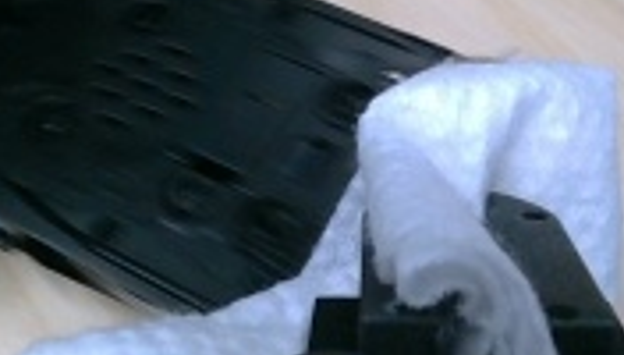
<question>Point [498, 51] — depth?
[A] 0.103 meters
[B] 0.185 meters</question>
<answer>[B]</answer>
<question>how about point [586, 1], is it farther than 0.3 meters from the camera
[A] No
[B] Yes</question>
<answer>[A]</answer>
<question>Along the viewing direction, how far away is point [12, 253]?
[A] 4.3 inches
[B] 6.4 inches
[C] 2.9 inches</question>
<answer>[B]</answer>
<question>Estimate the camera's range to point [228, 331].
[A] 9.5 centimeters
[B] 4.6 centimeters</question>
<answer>[A]</answer>
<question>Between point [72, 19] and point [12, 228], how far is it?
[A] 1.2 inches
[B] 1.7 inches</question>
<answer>[B]</answer>
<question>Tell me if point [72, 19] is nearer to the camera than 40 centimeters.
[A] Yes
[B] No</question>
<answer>[A]</answer>
